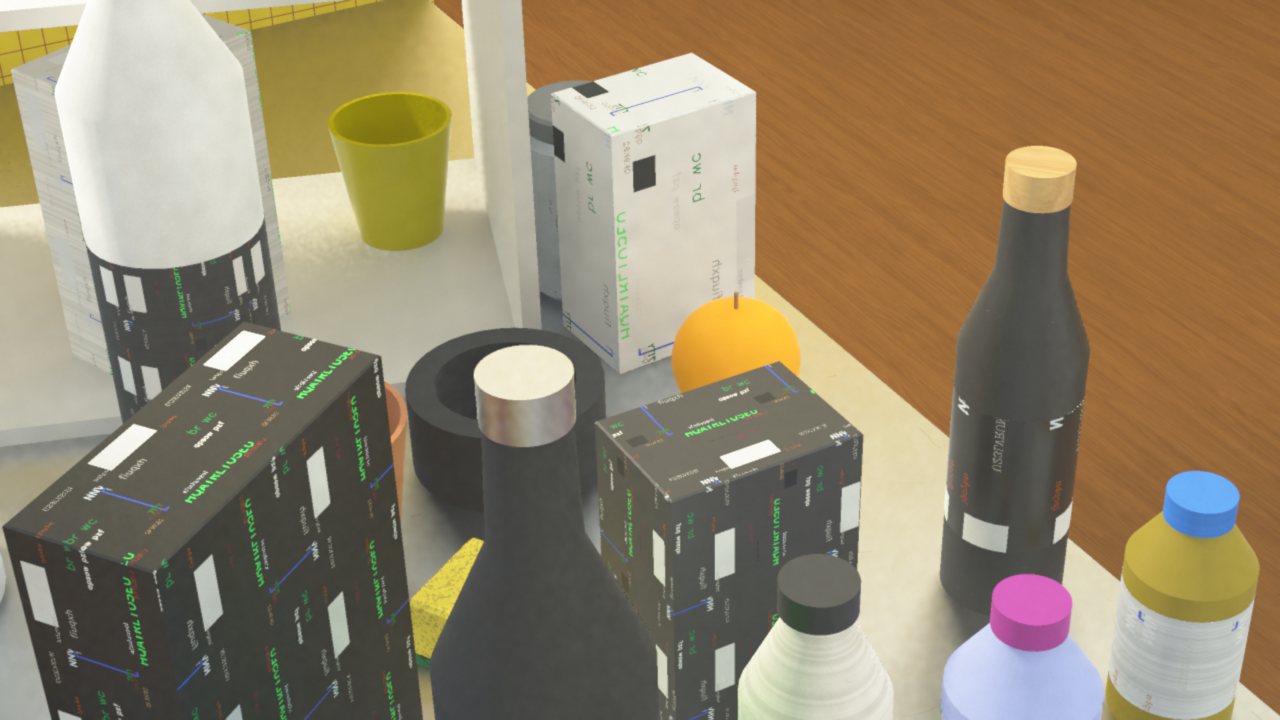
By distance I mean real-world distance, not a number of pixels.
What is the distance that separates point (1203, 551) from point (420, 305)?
52.5 centimetres

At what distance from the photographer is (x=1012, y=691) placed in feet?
2.440

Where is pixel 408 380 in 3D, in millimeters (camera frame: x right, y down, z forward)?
(-124, 11, 1048)

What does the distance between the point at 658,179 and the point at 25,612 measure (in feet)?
1.606

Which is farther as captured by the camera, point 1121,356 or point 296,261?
point 1121,356

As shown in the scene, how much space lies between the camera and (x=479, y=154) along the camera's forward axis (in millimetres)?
1290

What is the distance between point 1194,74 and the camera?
2.868 metres

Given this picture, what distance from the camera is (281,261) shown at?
115.9 centimetres

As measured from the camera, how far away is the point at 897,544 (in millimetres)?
997

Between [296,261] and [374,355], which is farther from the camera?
[296,261]

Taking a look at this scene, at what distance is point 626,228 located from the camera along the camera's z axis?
108.6 centimetres

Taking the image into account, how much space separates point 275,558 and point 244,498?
0.122 ft

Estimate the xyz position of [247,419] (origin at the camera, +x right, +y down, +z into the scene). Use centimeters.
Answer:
(-14.4, 2.2, 72.0)

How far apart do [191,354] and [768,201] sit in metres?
1.667

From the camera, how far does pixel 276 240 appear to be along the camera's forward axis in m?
1.150

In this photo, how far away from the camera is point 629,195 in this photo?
3.530 ft

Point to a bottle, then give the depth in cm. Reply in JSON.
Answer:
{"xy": [1183, 607], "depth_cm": 83.2}

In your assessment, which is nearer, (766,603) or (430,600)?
(766,603)
